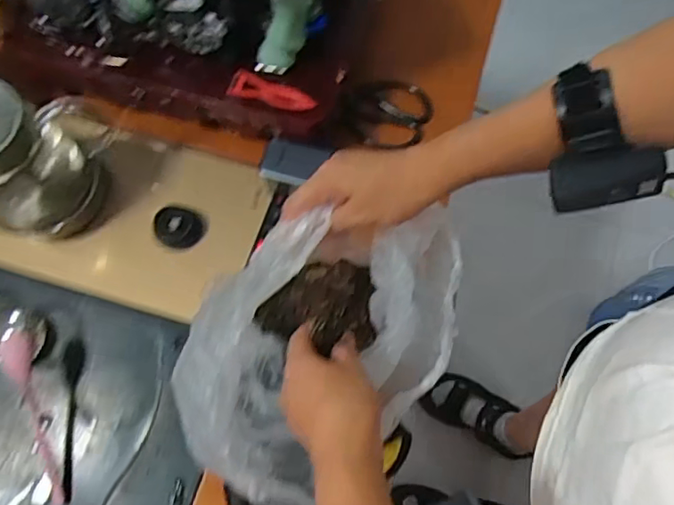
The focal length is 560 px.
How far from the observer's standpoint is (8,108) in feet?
1.835

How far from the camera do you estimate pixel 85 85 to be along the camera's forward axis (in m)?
0.678

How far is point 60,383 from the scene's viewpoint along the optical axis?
0.615m

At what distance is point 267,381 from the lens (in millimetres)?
521

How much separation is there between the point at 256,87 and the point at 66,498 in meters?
0.470

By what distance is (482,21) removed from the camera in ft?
2.518

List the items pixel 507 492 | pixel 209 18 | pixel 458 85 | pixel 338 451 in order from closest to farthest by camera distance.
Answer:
pixel 338 451 < pixel 209 18 < pixel 458 85 < pixel 507 492

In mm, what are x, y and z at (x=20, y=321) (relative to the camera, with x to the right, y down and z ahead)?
(-329, 73, 600)

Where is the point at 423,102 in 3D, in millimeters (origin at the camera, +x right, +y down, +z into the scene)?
(109, -188, 698)

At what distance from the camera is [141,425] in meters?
0.598

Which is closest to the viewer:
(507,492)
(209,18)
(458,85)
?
(209,18)

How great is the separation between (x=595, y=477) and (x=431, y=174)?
219 mm

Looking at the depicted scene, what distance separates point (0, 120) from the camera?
55.0 cm

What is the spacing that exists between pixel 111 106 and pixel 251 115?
7.11 inches

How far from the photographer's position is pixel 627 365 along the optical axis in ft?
1.072

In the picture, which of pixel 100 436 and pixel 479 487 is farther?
pixel 479 487

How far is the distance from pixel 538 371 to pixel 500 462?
8.64 inches

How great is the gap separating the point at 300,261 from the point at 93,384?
1.045ft

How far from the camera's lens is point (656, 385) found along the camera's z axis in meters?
0.297

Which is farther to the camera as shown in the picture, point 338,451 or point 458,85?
point 458,85

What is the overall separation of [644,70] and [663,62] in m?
0.011

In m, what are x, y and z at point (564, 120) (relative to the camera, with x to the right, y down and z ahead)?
(0.152, -0.088, 0.367)

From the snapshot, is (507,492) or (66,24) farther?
(507,492)
